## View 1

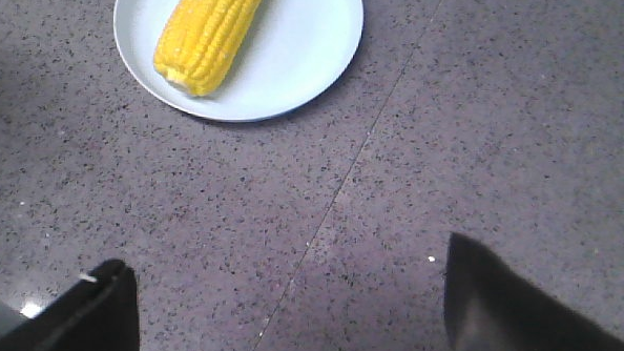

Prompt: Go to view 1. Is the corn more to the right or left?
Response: Left.

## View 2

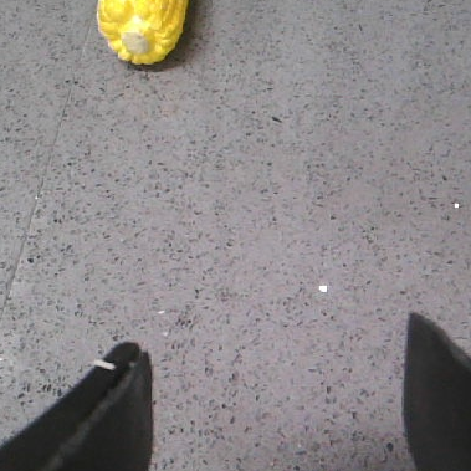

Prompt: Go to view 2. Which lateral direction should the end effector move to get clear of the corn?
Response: Right.

